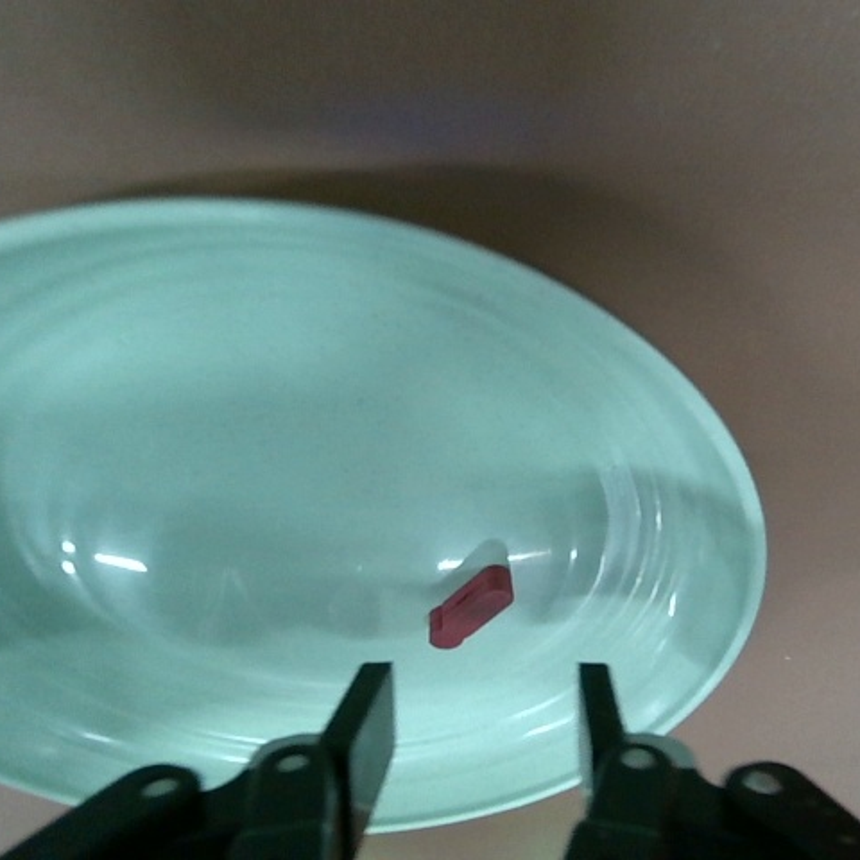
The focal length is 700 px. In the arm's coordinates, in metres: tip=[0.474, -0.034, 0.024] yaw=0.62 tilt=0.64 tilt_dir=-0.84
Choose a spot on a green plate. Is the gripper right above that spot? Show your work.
Green plate: at (162, 361)
Where the gripper would land: (480, 629)
Offset right in the image ≈ -0.053 m
Offset up in the image ≈ 0.084 m
Image right, in the arm's axes = (cos(yaw), sin(yaw)) = (cos(0.62), sin(0.62)) = (0.814, 0.581)
Image up, in the arm's axes = (-sin(yaw), cos(yaw)) = (-0.581, 0.814)
Move = offset right × image right + offset up × image up = -0.053 × (0.814, 0.581) + 0.084 × (-0.581, 0.814) = (-0.092, 0.038) m
Goal = tip + move = (0.474, -0.034) + (-0.092, 0.038) = (0.382, 0.004) m
Distance to move = √((-0.092)² + 0.038²) = 0.100 m
Lined up (within 0.02 m)? 0.100 ≥ 0.02, so no
